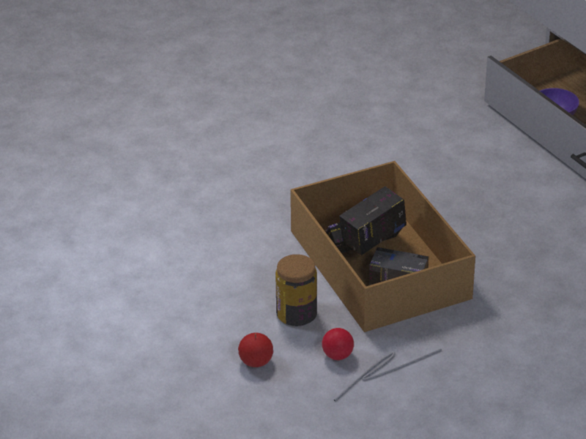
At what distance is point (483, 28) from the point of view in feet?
14.936

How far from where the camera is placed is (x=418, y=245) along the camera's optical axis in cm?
381.7

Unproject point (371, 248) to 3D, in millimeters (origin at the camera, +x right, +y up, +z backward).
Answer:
(169, -62, -3681)

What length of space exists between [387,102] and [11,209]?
98.8cm

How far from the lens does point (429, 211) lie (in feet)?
12.312

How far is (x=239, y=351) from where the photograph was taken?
11.448ft

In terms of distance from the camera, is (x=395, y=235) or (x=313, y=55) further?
(x=313, y=55)

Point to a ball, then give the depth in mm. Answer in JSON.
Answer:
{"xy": [338, 344], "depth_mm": 3480}

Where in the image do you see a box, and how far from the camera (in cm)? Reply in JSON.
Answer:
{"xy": [373, 220], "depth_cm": 363.6}

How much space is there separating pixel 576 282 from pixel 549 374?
30.6 centimetres

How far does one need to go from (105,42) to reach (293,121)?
0.625 m

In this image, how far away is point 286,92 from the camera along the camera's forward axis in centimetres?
432.0

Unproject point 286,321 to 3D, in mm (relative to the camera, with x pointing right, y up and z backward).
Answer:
(-15, -216, -3602)

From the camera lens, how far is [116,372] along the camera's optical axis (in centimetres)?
350.1

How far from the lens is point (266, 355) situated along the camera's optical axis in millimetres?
3475

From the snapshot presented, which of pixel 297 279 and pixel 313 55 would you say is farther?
pixel 313 55

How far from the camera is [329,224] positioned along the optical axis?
12.736 ft

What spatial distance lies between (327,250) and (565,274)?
1.742 feet

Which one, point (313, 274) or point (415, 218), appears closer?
point (313, 274)
